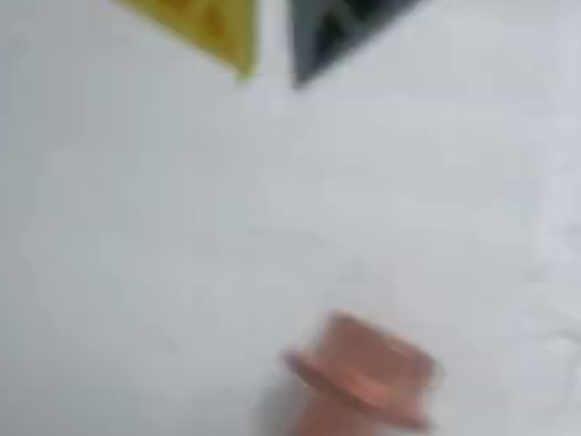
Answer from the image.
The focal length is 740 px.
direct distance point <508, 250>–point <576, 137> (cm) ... 4
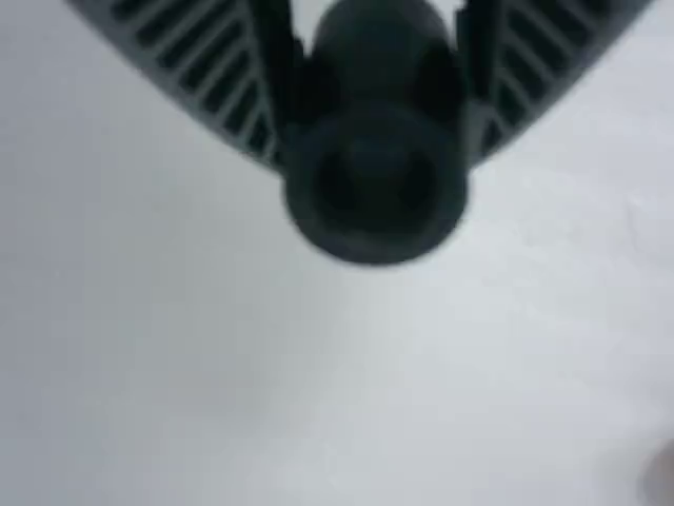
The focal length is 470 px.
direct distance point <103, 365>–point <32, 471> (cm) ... 5
